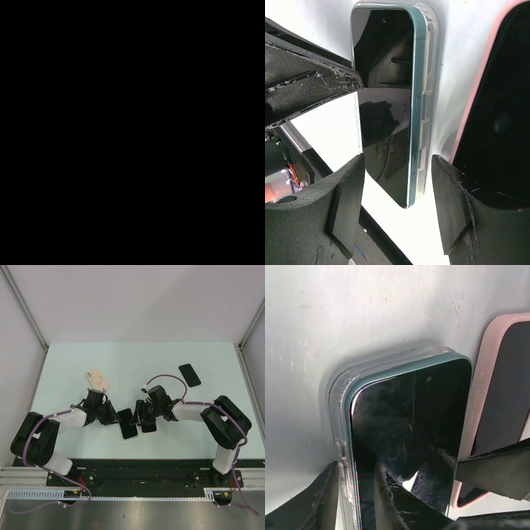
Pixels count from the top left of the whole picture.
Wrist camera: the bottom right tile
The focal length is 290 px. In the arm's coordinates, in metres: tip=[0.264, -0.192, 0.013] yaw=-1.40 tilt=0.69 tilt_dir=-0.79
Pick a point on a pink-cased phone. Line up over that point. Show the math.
Pink-cased phone: pixel (508, 380)
Going straight down, the gripper lands at: (354, 468)
Gap right in the picture ≈ 0.119 m
Gap up in the picture ≈ 0.026 m
Picture right, in the arm's axes = (cos(yaw), sin(yaw)) = (cos(-1.40), sin(-1.40)) = (0.170, -0.985)
Picture up, in the arm's axes = (-sin(yaw), cos(yaw)) = (0.985, 0.170)
Move = gap right × picture right + gap up × picture up = 0.119 × (0.170, -0.985) + 0.026 × (0.985, 0.170) = (0.046, -0.113) m
Goal = tip + move = (0.264, -0.192) + (0.046, -0.113) = (0.310, -0.305) m
Distance to move = √(0.046² + (-0.113)²) = 0.122 m
Lined up before the move (within 0.02 m)? 0.122 ≥ 0.02, so no
